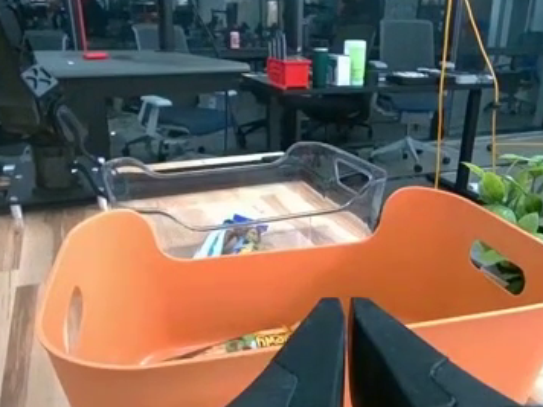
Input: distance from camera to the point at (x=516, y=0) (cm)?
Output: 432.6
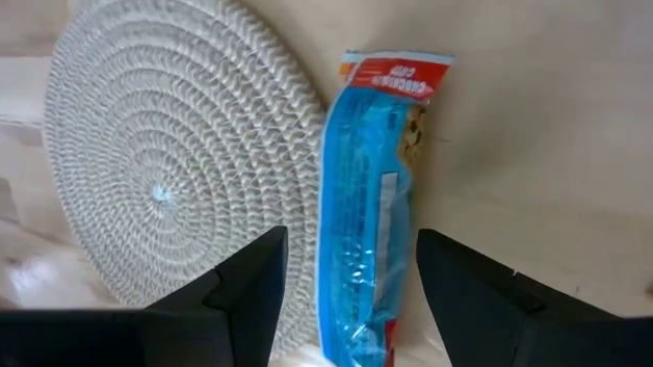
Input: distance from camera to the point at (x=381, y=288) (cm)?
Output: 11.3
